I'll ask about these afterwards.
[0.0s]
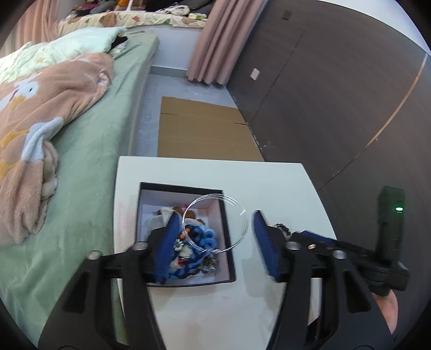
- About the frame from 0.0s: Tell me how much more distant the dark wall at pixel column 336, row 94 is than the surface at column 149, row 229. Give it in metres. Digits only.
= 0.40
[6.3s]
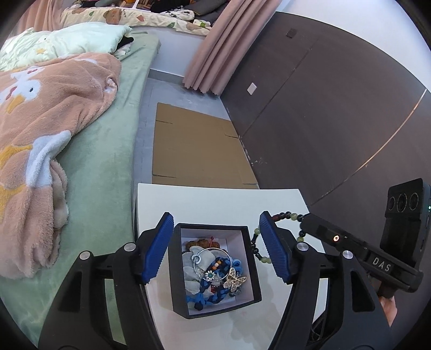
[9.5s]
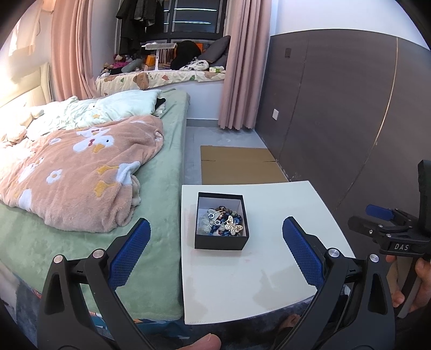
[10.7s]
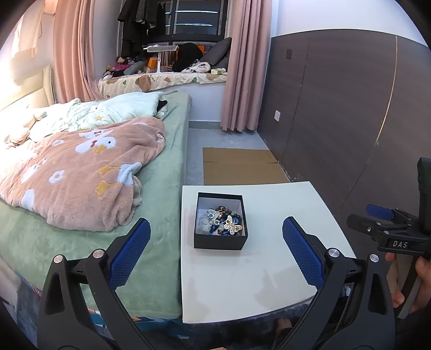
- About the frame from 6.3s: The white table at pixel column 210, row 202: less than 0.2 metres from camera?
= No.
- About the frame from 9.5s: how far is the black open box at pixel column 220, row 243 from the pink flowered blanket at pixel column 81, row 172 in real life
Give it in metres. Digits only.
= 0.42
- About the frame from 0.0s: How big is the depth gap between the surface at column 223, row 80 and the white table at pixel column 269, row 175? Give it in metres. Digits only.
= 1.17
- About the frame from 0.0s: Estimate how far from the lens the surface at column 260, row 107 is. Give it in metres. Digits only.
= 1.16
